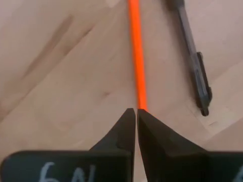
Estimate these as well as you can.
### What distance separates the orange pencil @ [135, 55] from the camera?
13.6 cm

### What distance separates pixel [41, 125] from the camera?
17.2 cm

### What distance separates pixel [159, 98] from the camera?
15.4 cm

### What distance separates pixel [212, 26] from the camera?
13.0 cm

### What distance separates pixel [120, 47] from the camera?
13.9 cm

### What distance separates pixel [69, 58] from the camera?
14.4 cm

